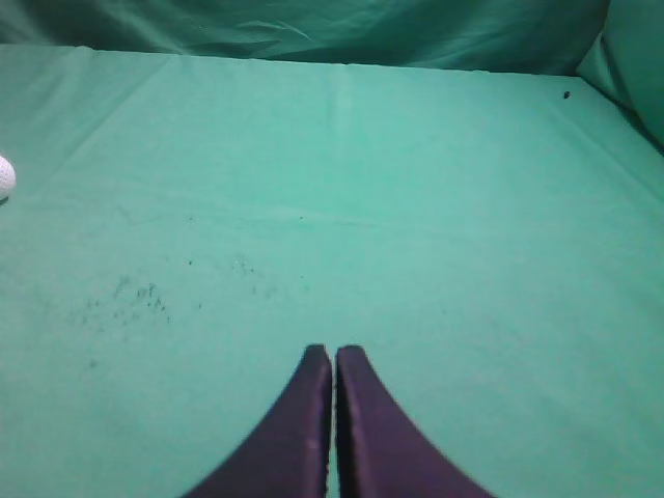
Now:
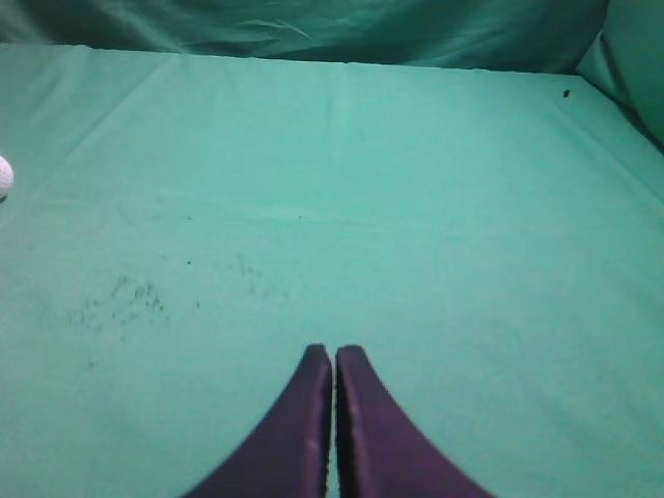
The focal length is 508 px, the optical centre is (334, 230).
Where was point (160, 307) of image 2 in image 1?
[162, 308]
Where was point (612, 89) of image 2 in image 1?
[612, 90]
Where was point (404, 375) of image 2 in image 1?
[405, 375]
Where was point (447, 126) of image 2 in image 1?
[448, 127]
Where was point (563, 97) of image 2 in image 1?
[564, 98]
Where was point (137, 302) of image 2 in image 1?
[139, 303]
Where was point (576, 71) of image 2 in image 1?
[576, 72]
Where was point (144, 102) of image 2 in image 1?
[145, 103]
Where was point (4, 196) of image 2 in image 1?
[6, 197]
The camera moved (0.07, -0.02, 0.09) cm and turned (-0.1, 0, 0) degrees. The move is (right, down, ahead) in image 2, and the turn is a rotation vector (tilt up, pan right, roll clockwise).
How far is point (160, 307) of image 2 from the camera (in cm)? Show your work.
Same point in image 1: (162, 308)
Lens distortion: small
With the camera's turn undone = (162, 308) rotated by (0.1, 0, 0) degrees = (162, 307)
Disparity in x = 162 − 160 = 2 px, too small to triangulate
Depth by eye ≈ 32.0 cm
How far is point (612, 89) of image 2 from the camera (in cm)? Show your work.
Same point in image 1: (612, 90)
Lens distortion: small
With the camera's turn undone = (612, 90) rotated by (0.1, 0, 0) degrees = (612, 89)
Disparity in x = 612 − 612 = 0 px, too small to triangulate
Depth by eye ≈ 60.6 cm
